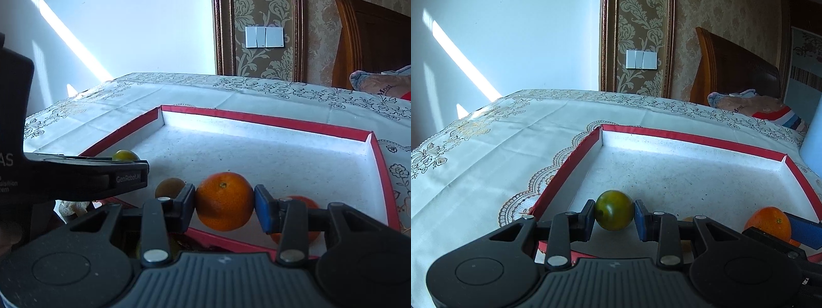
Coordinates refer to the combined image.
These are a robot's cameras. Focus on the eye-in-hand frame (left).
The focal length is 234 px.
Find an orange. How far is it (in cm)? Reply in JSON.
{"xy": [224, 205], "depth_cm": 12.8}
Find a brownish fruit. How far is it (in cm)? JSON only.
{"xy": [169, 186], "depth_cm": 20.4}
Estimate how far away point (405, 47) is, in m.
1.10
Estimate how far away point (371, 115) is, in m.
0.38
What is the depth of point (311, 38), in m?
1.03
